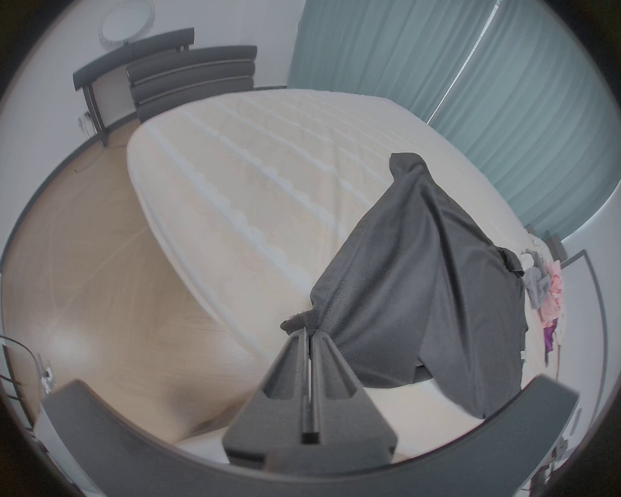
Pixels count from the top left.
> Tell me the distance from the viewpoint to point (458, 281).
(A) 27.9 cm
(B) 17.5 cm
(B)
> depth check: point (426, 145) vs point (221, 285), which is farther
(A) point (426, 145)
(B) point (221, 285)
(A)
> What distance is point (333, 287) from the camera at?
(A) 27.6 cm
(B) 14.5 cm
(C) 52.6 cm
(B)
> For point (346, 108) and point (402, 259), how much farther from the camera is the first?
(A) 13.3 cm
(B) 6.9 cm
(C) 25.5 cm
(C)
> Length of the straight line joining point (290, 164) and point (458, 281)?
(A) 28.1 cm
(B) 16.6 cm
(A)
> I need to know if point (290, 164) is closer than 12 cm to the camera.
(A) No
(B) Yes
(A)
